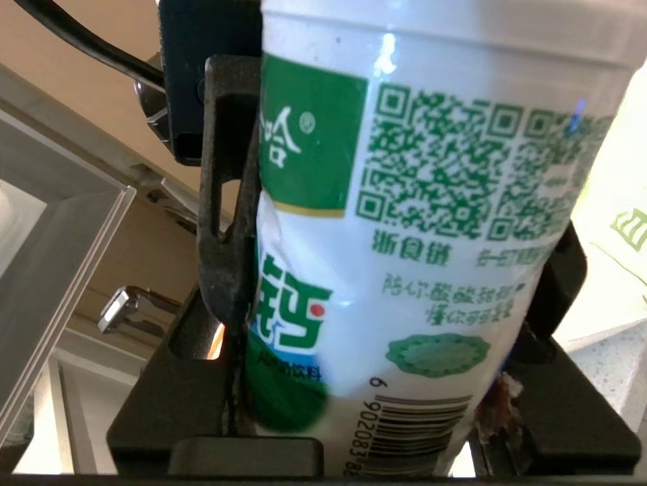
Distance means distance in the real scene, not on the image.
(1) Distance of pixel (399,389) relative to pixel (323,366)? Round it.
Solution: 1cm
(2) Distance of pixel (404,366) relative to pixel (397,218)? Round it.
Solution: 2cm
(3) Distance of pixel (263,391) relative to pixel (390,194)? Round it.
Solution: 4cm
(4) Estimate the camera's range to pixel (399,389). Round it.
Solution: 6cm
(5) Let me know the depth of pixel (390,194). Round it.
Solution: 5cm
